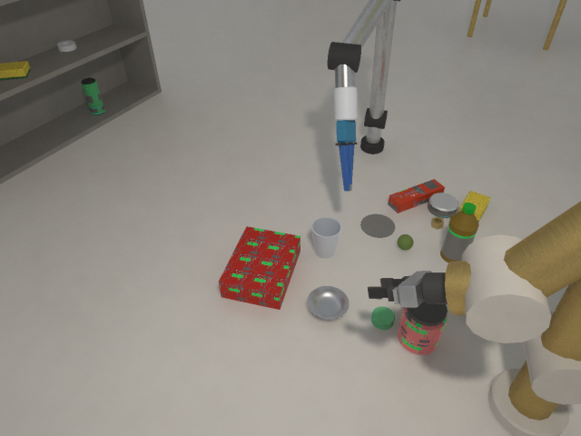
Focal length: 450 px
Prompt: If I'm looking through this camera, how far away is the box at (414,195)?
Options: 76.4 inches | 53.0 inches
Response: 53.0 inches

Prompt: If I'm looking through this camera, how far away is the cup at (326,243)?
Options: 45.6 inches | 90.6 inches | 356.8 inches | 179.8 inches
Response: 45.6 inches

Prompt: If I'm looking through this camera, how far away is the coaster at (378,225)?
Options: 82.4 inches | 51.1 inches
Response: 51.1 inches

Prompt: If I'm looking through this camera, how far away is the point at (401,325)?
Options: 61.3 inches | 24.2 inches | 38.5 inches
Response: 38.5 inches

